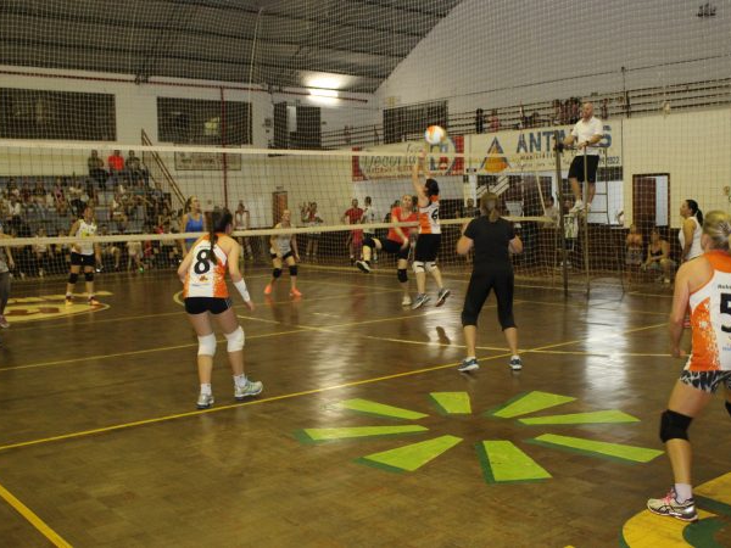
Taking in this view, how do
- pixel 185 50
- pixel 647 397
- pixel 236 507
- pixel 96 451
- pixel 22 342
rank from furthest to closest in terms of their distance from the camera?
pixel 185 50 → pixel 22 342 → pixel 647 397 → pixel 96 451 → pixel 236 507

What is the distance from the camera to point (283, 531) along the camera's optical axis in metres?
4.39

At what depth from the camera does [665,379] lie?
783 cm

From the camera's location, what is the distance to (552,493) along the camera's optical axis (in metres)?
4.81

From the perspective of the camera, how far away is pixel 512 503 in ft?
15.3

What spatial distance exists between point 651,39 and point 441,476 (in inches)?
809

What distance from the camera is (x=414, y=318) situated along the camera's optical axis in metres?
12.8

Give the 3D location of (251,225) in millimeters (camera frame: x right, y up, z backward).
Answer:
(-4604, 1948, -31105)

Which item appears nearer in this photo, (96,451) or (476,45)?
(96,451)

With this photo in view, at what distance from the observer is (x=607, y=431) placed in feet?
20.0

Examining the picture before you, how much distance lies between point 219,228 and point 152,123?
25.0 metres

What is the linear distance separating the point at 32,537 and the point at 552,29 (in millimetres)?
23784

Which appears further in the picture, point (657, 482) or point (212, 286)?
point (212, 286)

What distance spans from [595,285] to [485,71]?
1275cm

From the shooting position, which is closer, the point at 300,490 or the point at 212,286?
the point at 300,490

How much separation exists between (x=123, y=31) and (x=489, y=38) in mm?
13026

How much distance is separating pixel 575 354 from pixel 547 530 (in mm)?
5250

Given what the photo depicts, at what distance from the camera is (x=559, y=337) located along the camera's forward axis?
10.5 m

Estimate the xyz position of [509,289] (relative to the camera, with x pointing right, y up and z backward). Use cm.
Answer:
(157, -17, -827)

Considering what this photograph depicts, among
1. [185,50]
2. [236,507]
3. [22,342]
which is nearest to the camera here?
[236,507]

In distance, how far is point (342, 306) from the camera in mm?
14720

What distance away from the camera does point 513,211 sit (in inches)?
937

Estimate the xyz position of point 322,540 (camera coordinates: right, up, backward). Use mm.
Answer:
(-239, -1477, -4254)
